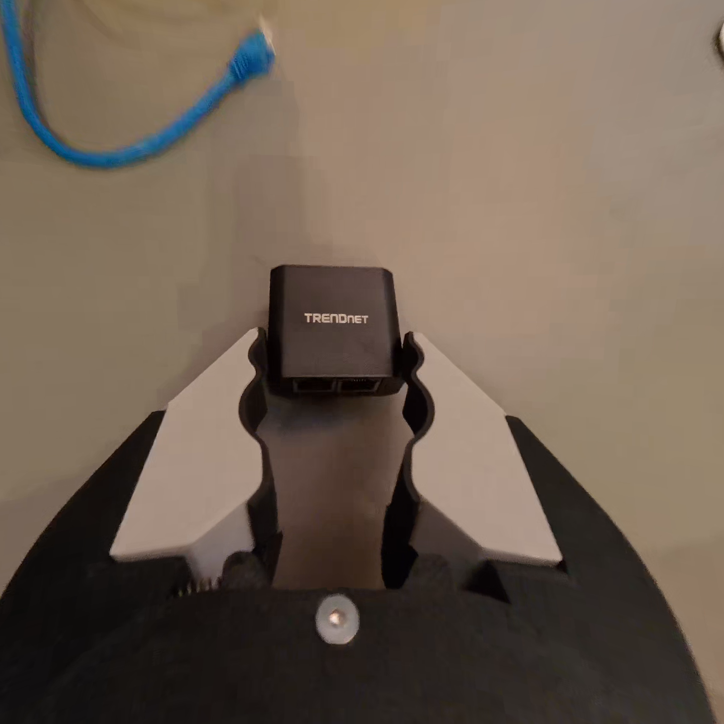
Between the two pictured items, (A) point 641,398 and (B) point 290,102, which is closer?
(A) point 641,398

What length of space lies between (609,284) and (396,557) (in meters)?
0.165

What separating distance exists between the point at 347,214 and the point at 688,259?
6.88 inches

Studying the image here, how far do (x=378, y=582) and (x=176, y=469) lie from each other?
104 mm

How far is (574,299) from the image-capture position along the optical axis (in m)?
0.188

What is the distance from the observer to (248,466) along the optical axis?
0.245ft

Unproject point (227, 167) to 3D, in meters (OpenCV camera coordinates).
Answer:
(-0.073, -0.102, 0.190)

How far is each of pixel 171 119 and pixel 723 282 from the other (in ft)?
0.981

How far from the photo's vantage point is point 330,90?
8.32 inches

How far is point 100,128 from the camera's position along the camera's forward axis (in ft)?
0.620

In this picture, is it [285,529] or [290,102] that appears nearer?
[285,529]

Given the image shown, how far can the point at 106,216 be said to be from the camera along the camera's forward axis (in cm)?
17.5

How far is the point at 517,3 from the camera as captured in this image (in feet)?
0.802

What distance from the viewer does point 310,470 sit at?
152 millimetres

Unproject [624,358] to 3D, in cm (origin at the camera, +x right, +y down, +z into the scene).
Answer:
(12.0, -0.1, 18.1)

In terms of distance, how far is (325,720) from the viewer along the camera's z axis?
4.0 centimetres

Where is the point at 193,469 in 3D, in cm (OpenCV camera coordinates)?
(-3.6, 2.3, 7.3)

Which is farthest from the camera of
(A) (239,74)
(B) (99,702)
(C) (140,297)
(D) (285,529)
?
(A) (239,74)

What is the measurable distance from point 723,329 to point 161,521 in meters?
0.248

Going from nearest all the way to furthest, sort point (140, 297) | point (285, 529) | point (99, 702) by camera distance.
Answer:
1. point (99, 702)
2. point (285, 529)
3. point (140, 297)

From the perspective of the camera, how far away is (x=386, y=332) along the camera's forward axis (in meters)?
0.144

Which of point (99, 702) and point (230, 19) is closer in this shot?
point (99, 702)

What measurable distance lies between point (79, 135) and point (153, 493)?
0.220 metres
